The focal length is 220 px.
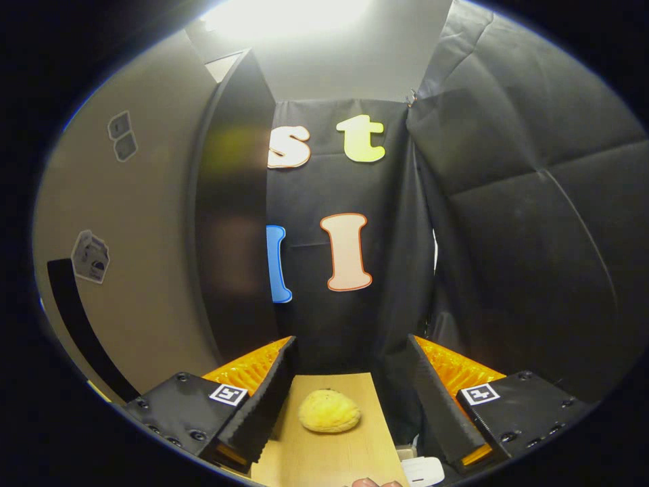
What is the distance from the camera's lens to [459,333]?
446 millimetres

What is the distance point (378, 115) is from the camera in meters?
0.69

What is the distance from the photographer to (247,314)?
1.250 feet

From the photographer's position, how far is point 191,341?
0.750 ft

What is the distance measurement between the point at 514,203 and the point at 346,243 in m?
0.53

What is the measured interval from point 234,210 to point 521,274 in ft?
1.59

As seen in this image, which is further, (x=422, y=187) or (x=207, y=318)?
(x=422, y=187)

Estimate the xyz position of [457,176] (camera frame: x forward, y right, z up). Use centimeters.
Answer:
(38.5, 28.0, 16.7)

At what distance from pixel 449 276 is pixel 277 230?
52.5 centimetres

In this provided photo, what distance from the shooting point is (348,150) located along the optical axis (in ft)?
2.30

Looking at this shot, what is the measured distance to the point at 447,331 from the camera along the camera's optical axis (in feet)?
1.70

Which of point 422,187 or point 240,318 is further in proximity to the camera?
point 422,187

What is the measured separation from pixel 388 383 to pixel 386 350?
0.681 ft

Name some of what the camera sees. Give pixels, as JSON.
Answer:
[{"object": "wooden floor", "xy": [325, 453]}]

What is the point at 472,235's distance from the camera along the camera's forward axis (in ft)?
1.21

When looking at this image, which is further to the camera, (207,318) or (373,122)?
(373,122)

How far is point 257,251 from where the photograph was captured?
459 mm

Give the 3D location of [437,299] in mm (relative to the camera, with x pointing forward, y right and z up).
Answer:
(612, 358, -205)
